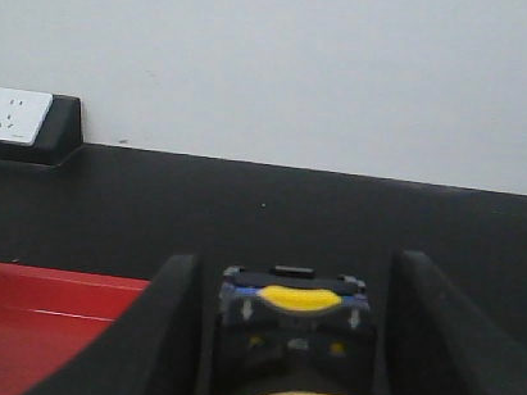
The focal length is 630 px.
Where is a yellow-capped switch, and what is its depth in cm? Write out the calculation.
Position in the image: (303, 300)
Opposite edges: (259, 295), (339, 302)
Apparent size = √((339 − 259)² + (302 − 295)²) = 80 px
True size ≈ 1.4 cm
Distance from the camera = focal length × true size / apparent size = 630 × 1.4 / 80 = 11.0 cm
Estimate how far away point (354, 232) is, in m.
0.742
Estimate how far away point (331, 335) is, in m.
0.101
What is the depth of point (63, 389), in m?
0.073
